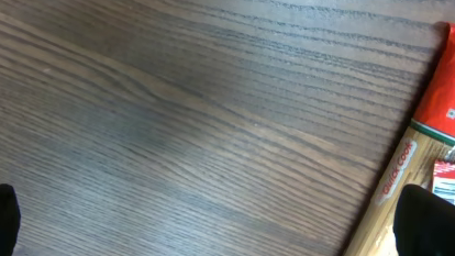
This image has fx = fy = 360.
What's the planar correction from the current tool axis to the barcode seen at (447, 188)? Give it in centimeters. right: 14.9 centimeters, down: 8.1 centimeters
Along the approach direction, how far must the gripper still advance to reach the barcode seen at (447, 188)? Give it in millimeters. around 92 millimeters
